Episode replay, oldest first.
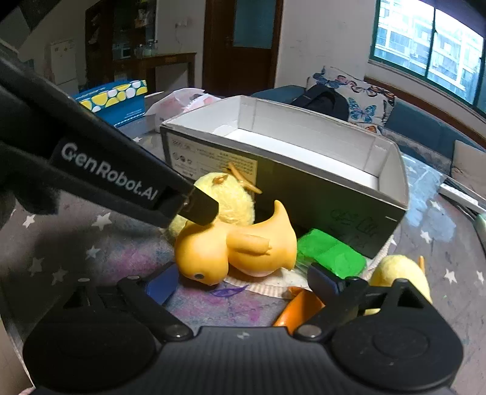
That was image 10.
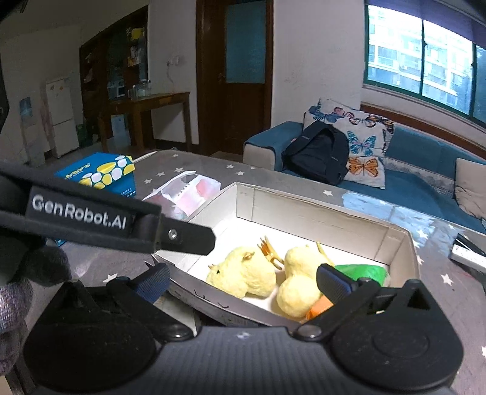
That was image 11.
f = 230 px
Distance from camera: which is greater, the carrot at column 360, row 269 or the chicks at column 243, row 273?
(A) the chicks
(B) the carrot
A
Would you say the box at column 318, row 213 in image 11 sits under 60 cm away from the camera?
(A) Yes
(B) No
A
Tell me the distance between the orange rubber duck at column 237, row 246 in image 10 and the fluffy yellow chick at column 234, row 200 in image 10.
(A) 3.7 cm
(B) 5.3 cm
B
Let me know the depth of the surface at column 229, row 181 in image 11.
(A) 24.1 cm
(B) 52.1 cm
B
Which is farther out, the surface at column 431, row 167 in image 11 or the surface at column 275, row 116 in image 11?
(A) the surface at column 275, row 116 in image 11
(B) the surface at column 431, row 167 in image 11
A
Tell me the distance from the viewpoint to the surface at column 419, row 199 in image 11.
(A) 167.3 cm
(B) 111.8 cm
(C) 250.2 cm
B
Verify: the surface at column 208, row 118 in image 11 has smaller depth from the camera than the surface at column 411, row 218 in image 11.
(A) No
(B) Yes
A
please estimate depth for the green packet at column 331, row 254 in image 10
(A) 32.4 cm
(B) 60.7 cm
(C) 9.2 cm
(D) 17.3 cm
D
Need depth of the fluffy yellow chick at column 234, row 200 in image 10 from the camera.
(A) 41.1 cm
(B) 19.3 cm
B
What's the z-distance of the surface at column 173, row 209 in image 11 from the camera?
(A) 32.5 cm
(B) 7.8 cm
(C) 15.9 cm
A
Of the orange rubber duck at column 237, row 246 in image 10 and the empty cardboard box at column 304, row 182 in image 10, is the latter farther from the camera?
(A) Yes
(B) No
A
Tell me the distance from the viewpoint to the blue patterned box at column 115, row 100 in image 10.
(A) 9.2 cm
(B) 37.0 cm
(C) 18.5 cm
B
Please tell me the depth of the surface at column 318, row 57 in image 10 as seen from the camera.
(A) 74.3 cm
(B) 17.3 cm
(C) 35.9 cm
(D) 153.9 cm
D
